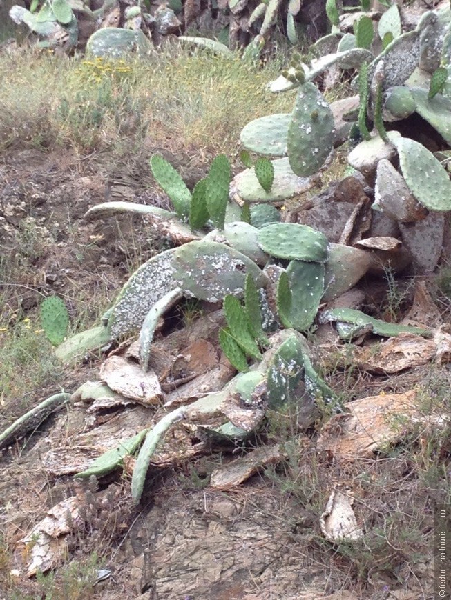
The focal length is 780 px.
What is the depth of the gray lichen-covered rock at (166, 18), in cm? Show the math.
Edges: (163, 5), (163, 35)
Actual size ≈ 31.8 cm
Size in the image = 35 - 5 = 30 px
Distance = focal length × actual size / size in the image = 780 × 31.8 / 30 = 826.8 cm
